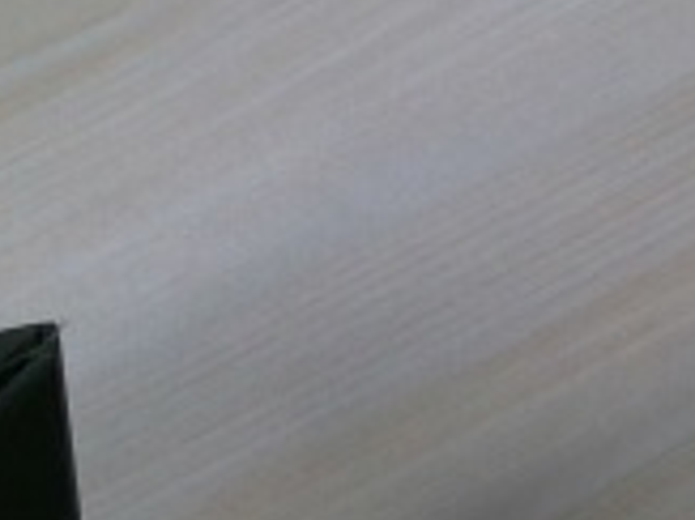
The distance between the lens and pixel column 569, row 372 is 15.4 cm.
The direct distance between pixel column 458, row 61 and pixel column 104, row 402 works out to 8.9 cm.
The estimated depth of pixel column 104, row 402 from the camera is 16.1 cm.
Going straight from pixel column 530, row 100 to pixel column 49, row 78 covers 9.1 cm.
